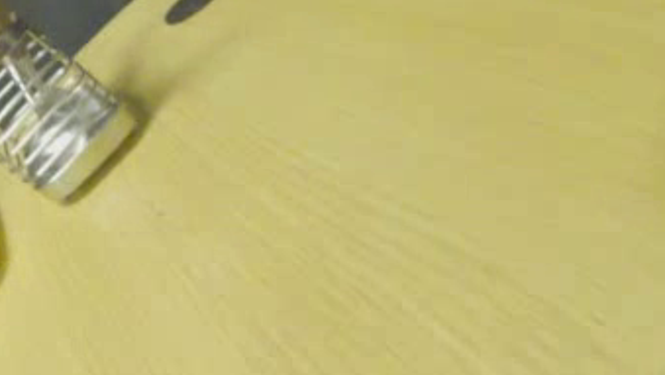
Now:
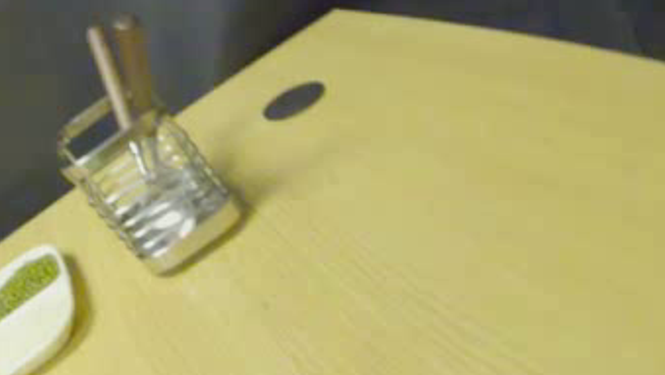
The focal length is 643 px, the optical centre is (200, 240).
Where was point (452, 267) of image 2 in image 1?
[350, 137]
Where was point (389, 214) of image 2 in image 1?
[284, 95]
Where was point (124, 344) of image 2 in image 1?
[33, 283]
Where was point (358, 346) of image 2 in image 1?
[252, 243]
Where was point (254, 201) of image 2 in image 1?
[152, 107]
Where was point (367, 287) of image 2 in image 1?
[261, 176]
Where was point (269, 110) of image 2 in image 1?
[170, 15]
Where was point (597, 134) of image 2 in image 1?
out of view
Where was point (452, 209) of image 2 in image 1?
[349, 75]
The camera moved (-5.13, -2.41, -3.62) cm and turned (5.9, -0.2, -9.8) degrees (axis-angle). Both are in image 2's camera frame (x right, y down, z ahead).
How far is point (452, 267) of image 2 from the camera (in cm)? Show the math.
Match in image 1: (350, 137)
Lens distortion: too large to triangulate
Depth by eye ≈ 27.6 cm
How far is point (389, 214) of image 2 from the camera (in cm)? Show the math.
Match in image 1: (284, 95)
Lens distortion: too large to triangulate
Depth by eye ≈ 33.9 cm
